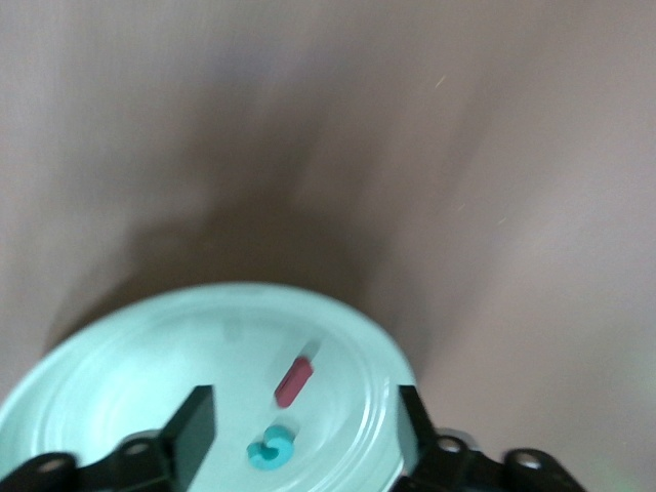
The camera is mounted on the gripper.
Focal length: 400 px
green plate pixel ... x=123, y=349
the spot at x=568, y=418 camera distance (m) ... 0.307
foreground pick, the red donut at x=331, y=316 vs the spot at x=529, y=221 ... not in the image
